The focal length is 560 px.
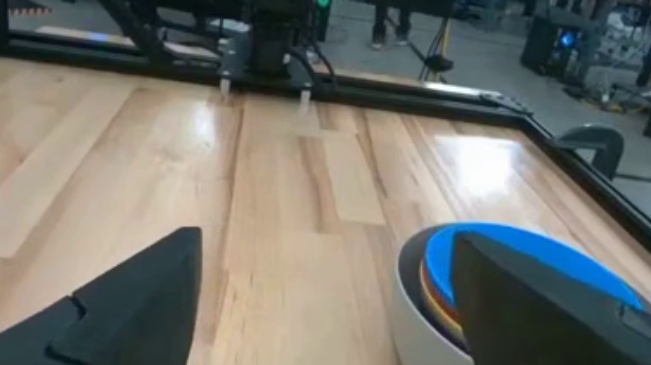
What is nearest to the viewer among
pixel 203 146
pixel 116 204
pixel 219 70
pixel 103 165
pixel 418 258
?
pixel 418 258

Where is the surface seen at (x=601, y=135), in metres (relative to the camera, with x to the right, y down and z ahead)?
(0.339, -0.059, 0.712)

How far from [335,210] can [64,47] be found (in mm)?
447

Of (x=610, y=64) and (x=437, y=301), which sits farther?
(x=610, y=64)

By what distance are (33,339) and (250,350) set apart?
0.951 feet

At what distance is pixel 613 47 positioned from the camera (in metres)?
4.012

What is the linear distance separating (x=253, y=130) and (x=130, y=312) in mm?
559

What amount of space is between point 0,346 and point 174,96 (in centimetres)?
64.2

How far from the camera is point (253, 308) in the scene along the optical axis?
36.9 cm

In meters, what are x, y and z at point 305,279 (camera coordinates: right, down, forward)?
(-0.015, 0.069, 0.408)

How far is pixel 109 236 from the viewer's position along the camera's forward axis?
0.402 meters

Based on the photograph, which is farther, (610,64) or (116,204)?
(610,64)

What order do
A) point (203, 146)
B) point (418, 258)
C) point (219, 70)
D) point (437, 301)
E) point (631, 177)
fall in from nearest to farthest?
point (437, 301) < point (418, 258) < point (203, 146) < point (219, 70) < point (631, 177)

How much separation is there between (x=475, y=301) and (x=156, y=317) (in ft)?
0.173

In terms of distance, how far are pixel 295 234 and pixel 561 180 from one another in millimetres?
362

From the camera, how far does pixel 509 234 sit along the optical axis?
38.1cm

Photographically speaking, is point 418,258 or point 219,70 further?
point 219,70

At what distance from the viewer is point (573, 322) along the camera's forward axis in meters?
0.072

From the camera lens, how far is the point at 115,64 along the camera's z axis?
701mm

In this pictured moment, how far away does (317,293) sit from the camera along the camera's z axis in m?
0.398

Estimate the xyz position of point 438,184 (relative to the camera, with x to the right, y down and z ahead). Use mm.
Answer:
(116, 1, 594)

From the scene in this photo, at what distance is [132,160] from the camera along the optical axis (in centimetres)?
51.0

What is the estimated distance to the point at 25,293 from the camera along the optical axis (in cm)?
33.5
